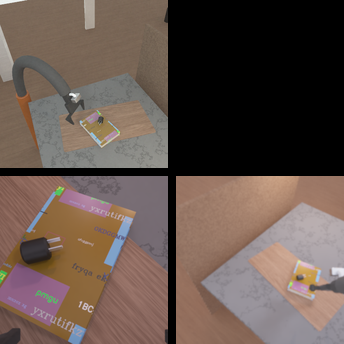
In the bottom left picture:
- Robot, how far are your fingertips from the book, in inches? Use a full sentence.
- The distance from the fingertips to the book is 4.4 in.
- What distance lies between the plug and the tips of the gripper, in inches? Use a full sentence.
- The distance from the fingertips to the plug is 4.9 in.
